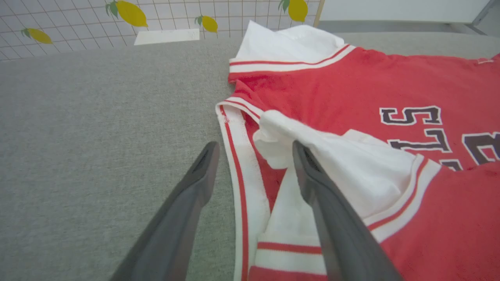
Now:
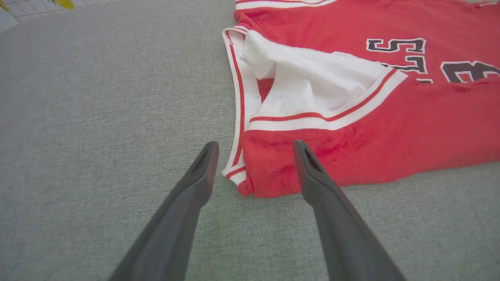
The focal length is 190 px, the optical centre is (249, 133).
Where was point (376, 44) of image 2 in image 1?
[391, 115]
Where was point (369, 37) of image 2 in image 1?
[381, 106]
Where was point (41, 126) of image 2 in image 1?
out of view
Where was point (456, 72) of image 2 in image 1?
[479, 147]
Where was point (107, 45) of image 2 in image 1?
[69, 113]
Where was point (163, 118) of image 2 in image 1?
[134, 233]
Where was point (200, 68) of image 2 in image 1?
[186, 151]
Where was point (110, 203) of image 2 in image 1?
out of view
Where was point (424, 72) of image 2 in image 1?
[448, 149]
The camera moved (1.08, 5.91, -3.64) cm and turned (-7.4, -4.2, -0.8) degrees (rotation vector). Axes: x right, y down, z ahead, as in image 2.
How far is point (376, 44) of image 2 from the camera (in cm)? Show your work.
Same point in image 1: (391, 115)
Lens distortion: small
With the camera's turn undone = (391, 115) rotated by (7.4, 4.2, 0.8) degrees = (418, 90)
Parallax in y = 90 − 44 = 46 px
Pixels from centre = 90 − 133 = -43 px
Depth = (focal length × move down − pixels from centre × move ahead) ÷ parallax = (190 × 5.91 − (-43) × (-3.64)) ÷ 46 = (1122.9 − 156.52) ÷ 46 = 966.38 ÷ 46 = 21.0 cm
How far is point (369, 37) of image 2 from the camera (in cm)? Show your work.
Same point in image 1: (381, 106)
Lens distortion: small
With the camera's turn undone = (381, 106) rotated by (7.4, 4.2, 0.8) degrees = (408, 80)
Parallax in y = 80 − 37 = 43 px
Pixels from centre = 80 − 133 = -53 px
Depth = (focal length × move down − pixels from centre × move ahead) ÷ parallax = (190 × 5.91 − (-53) × (-3.64)) ÷ 43 = (1122.9 − 192.92) ÷ 43 = 929.98 ÷ 43 = 21.6 cm
